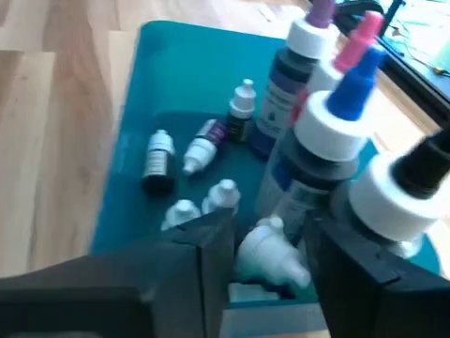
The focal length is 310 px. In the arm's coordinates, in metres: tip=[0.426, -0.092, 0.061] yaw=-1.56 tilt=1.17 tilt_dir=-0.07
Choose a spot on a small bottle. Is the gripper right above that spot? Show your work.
Small bottle: at (157, 182)
Going straight down, the gripper lands at: (258, 258)
Gap right in the picture ≈ -0.052 m
Gap up in the picture ≈ 0.059 m
Picture right, in the arm's axes = (cos(yaw), sin(yaw)) = (cos(-1.56), sin(-1.56)) = (0.011, -1.000)
Picture up, in the arm's axes = (-sin(yaw), cos(yaw)) = (1.000, 0.011)
Move = gap right × picture right + gap up × picture up = -0.052 × (0.011, -1.000) + 0.059 × (1.000, 0.011) = (0.058, 0.053) m
Goal = tip + move = (0.426, -0.092) + (0.058, 0.053) = (0.484, -0.039) m
Length of the move = √(0.058² + 0.053²) = 0.079 m
Lined up (within 0.02 m)? 0.079 ≥ 0.02, so no
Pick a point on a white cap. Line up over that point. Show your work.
White cap: at (333, 136)
Going straight down, the gripper lands at: (258, 258)
Gap right in the picture ≈ 0.018 m
Gap up in the picture ≈ 0.022 m
Picture right, in the arm's axes = (cos(yaw), sin(yaw)) = (cos(-1.56), sin(-1.56)) = (0.011, -1.000)
Picture up, in the arm's axes = (-sin(yaw), cos(yaw)) = (1.000, 0.011)
Move = gap right × picture right + gap up × picture up = 0.018 × (0.011, -1.000) + 0.022 × (1.000, 0.011) = (0.022, -0.018) m
Goal = tip + move = (0.426, -0.092) + (0.022, -0.018) = (0.448, -0.110) m
Length of the move = √(0.022² + (-0.018)²) = 0.028 m
Lined up already (within 0.02 m)? 0.028 ≥ 0.02, so no
